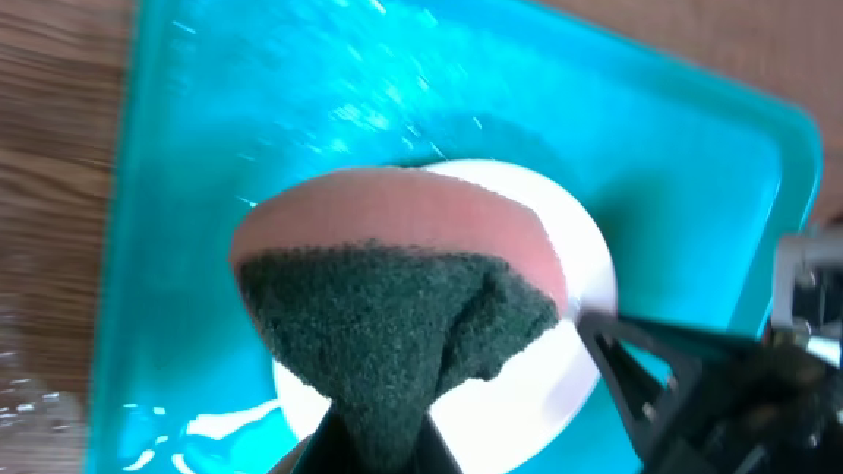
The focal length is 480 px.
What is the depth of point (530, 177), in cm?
25.4
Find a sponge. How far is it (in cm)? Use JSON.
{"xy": [398, 272], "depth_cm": 6.6}
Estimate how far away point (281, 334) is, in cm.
7.1
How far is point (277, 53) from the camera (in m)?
0.211
